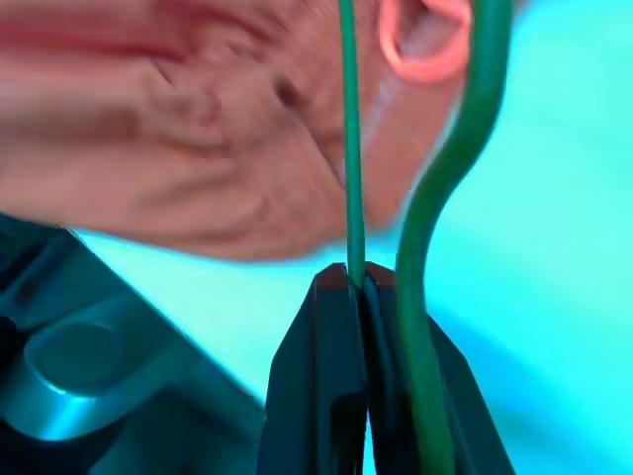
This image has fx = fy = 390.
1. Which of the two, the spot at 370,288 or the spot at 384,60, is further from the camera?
The spot at 384,60.
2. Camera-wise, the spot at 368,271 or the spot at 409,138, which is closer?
The spot at 368,271.
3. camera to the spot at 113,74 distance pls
16.1 cm.
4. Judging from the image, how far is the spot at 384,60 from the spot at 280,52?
4.4 cm.
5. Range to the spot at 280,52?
16.1 cm.
